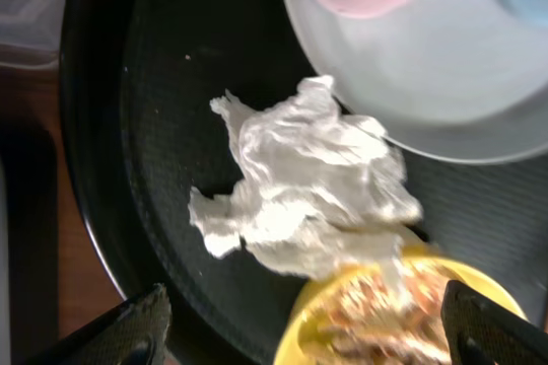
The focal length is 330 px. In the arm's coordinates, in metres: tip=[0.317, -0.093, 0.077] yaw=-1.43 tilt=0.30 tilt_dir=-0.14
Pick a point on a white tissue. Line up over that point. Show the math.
White tissue: pixel (314, 208)
Where the gripper would land: (298, 239)
Offset right in the image ≈ 0.005 m
Offset up in the image ≈ 0.016 m
Image right, in the arm's axes = (cos(yaw), sin(yaw)) = (cos(-1.43), sin(-1.43)) = (0.140, -0.990)
Image up, in the arm's axes = (-sin(yaw), cos(yaw)) = (0.990, 0.140)
Move = offset right * image right + offset up * image up = 0.005 * (0.140, -0.990) + 0.016 * (0.990, 0.140) = (0.017, -0.003) m
Goal = tip + move = (0.317, -0.093) + (0.017, -0.003) = (0.334, -0.096) m
Distance to move = sqrt(0.017^2 + (-0.003)^2) = 0.017 m
Lined up before moving (within 0.02 m)? 0.017 < 0.02, so yes
